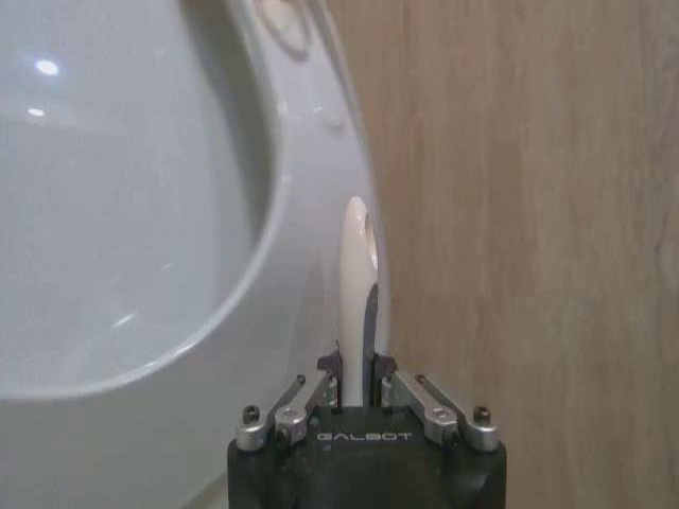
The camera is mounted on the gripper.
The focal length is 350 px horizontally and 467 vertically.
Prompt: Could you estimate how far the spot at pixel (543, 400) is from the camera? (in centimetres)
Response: 43.7 centimetres

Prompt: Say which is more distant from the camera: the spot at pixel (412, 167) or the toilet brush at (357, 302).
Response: The spot at pixel (412, 167)

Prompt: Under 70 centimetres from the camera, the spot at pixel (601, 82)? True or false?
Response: True

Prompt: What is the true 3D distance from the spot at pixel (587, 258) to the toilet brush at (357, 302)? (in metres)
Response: 0.363 metres

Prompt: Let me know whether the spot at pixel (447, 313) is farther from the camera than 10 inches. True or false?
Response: True

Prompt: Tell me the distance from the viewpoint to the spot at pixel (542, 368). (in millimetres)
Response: 439 millimetres

